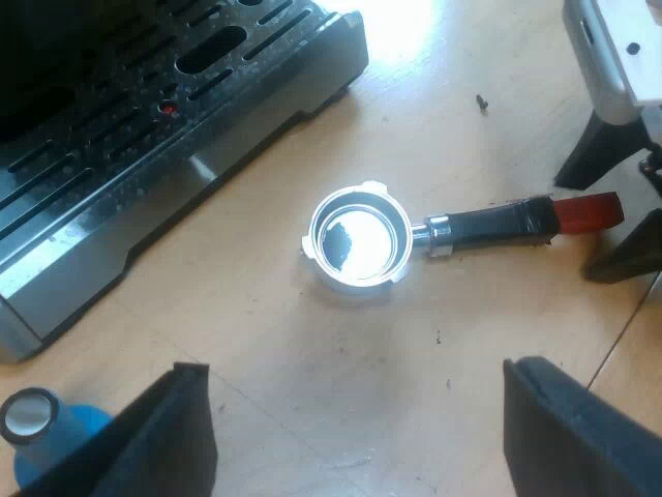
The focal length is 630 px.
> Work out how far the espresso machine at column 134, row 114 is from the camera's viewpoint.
~37.1 centimetres
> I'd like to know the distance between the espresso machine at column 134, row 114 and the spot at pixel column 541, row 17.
~36.6 centimetres
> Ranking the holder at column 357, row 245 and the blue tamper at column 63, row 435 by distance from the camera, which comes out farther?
The holder
